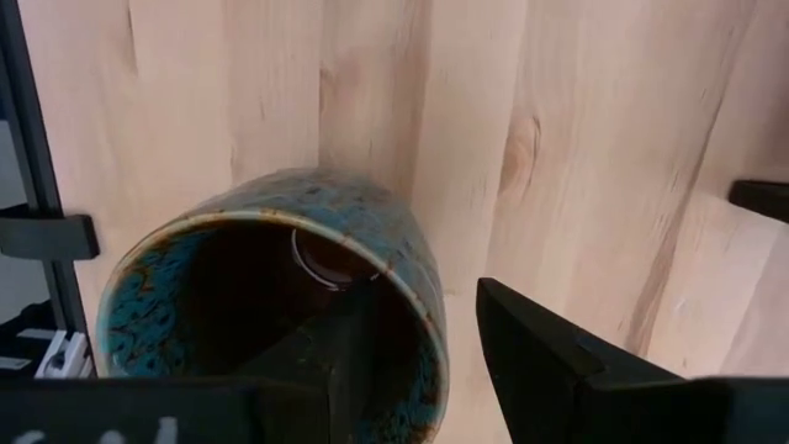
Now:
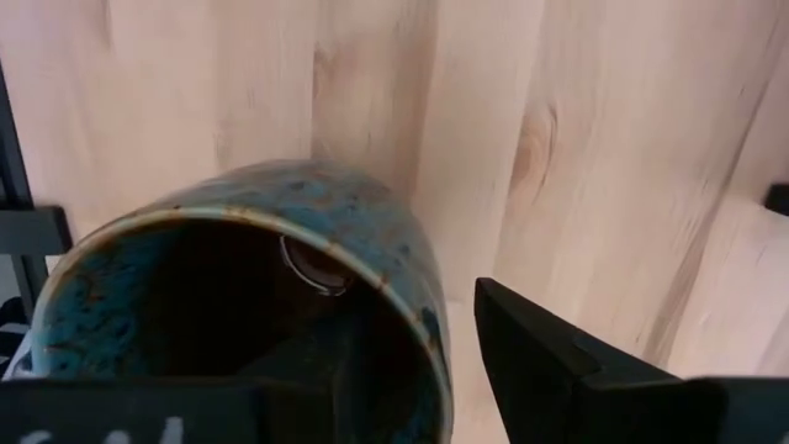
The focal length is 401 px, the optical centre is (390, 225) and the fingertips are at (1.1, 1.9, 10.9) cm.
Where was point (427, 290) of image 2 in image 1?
[426, 277]
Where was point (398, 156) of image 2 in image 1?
[397, 161]
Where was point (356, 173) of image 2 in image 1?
[360, 178]
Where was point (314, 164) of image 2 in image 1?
[323, 172]
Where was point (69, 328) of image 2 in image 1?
[126, 315]
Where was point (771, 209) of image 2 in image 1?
[734, 203]
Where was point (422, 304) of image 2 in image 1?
[421, 286]
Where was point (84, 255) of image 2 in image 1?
[143, 252]
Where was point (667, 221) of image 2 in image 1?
[642, 216]
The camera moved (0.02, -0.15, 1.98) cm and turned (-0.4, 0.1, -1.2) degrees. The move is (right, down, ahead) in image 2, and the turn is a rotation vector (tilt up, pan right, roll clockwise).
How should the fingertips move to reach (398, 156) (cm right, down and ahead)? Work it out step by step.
Match in image 1: (397, 161)
Lens distortion: small
Corrected for the turn = (397, 161) rotated by (0.4, -0.1, 1.2) degrees = (398, 158)
Parallax in y = 158 - 156 = 2 px, too small to triangulate
Estimated depth: about 19.4 cm
Right of the camera = (x - centre x) * depth / focal length = (398 - 390) * 19.4 / 401 = 0.4 cm
Down from the camera = (y - centre y) * depth / focal length = (156 - 225) * 19.4 / 401 = -3.3 cm
From the fingertips = (right, down, depth) - fingertips = (0.4, -3.3, 19.4) - (1.1, 1.9, 10.9) = (-0.7, -5.2, 8.5) cm
If I closed now, would that point be between the fingertips? no
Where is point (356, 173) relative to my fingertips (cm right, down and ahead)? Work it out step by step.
Match in image 1: (360, 178)
Lens distortion: small
Corrected for the turn = (360, 178) rotated by (0.4, -0.1, 1.2) degrees = (360, 175)
Parallax in x = 360 - 356 = 4 px, too small to triangulate
Estimated depth: about 18.7 cm
Right of the camera = (x - centre x) * depth / focal length = (356 - 390) * 18.7 / 401 = -1.6 cm
Down from the camera = (y - centre y) * depth / focal length = (173 - 225) * 18.7 / 401 = -2.4 cm
From the fingertips = (right, down, depth) - fingertips = (-1.6, -2.4, 18.7) - (1.1, 1.9, 10.9) = (-2.7, -4.3, 7.8) cm
If I closed now, would that point be between the fingertips? no
